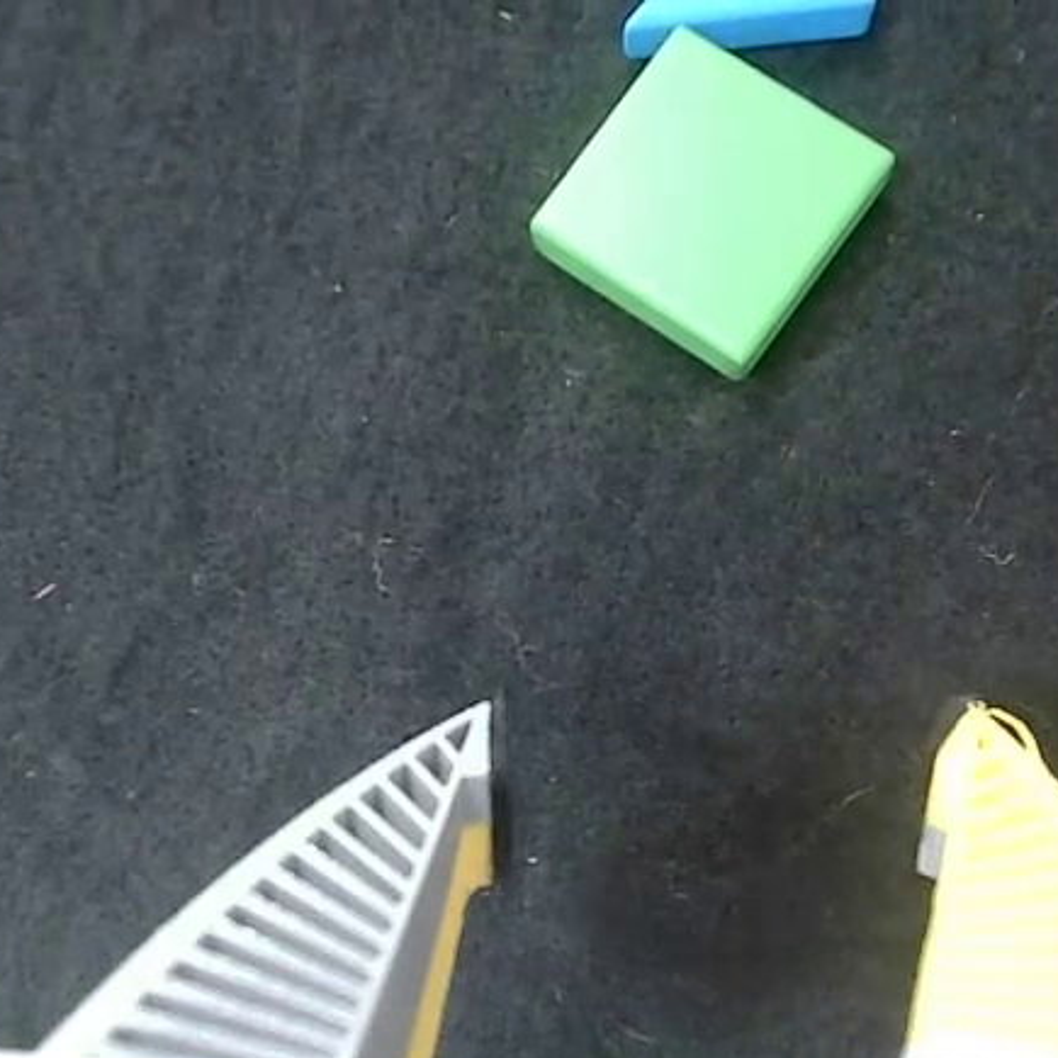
At what distance from the camera does the green square at 713,198 appear (metres)? Number only.

0.148

I need the width of the green square at 713,198. Use metres. Number only.

0.036

